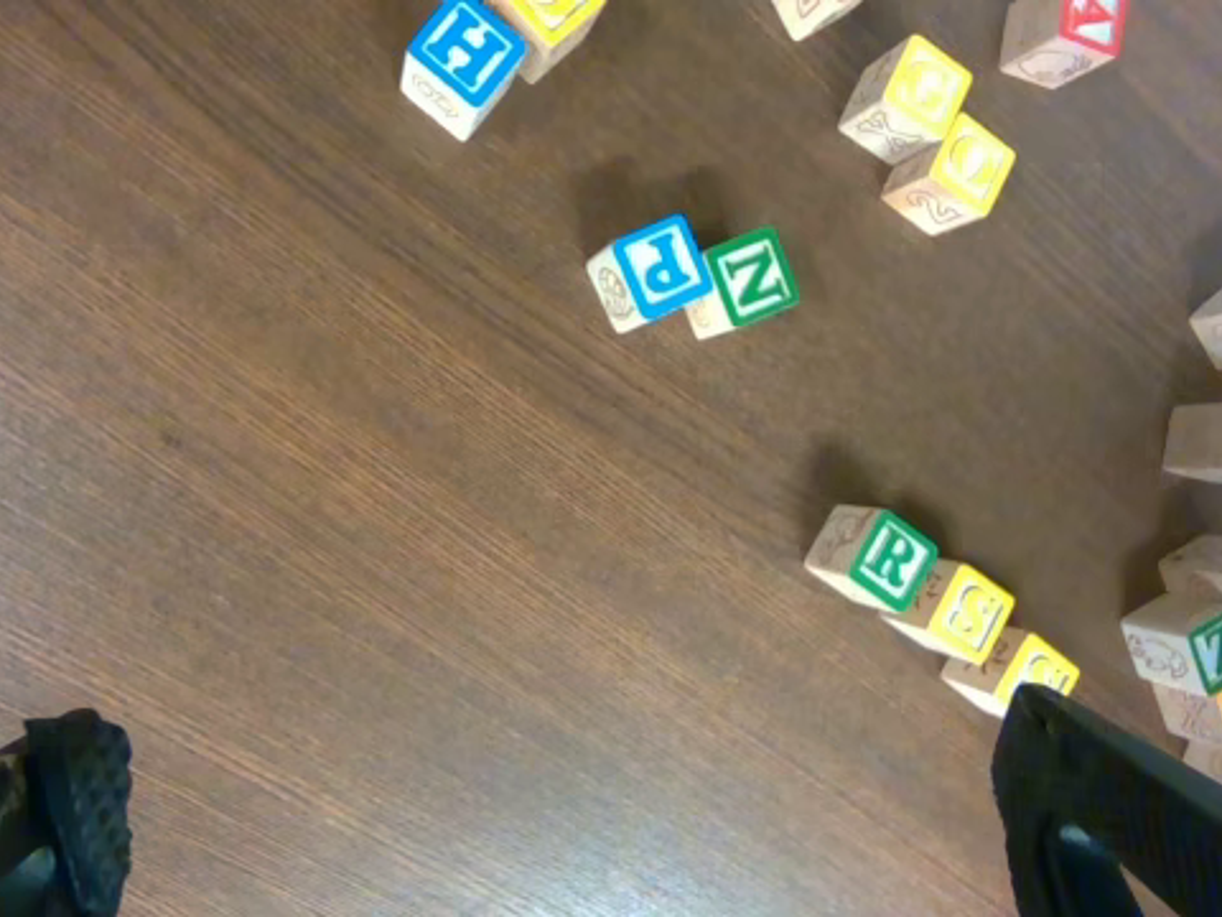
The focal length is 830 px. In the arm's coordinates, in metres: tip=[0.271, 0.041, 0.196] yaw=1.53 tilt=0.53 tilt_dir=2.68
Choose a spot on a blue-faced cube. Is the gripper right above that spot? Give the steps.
Blue-faced cube: at (650, 271)
Where the gripper would land: (398, 565)
Gap right in the image ≈ 0.084 m
Gap up in the image ≈ 0.104 m
Image right, in the arm's axes = (cos(yaw), sin(yaw)) = (cos(1.53), sin(1.53)) = (0.041, 0.999)
Image up, in the arm's axes = (-sin(yaw), cos(yaw)) = (-0.999, 0.041)
Move = gap right · image right + gap up · image up = 0.084 · (0.041, 0.999) + 0.104 · (-0.999, 0.041) = (-0.100, 0.088) m
New position = tip + move = (0.271, 0.041) + (-0.100, 0.088) = (0.171, 0.129) m
Length of the move = √((-0.100)² + 0.088²) = 0.133 m
Lined up (within 0.02 m)? 0.133 ≥ 0.02, so no
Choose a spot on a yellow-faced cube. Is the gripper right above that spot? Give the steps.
Yellow-faced cube: at (945, 187)
Where the gripper would land: (398, 565)
Gap right in the image ≈ 0.204 m
Gap up in the image ≈ 0.144 m
Image right, in the arm's axes = (cos(yaw), sin(yaw)) = (cos(1.53), sin(1.53)) = (0.041, 0.999)
Image up, in the arm's axes = (-sin(yaw), cos(yaw)) = (-0.999, 0.041)
Move = gap right · image right + gap up · image up = 0.204 · (0.041, 0.999) + 0.144 · (-0.999, 0.041) = (-0.135, 0.210) m
New position = tip + move = (0.271, 0.041) + (-0.135, 0.210) = (0.136, 0.251) m
Length of the move = √((-0.135)² + 0.210²) = 0.250 m
Lined up (within 0.02 m)? 0.250 ≥ 0.02, so no
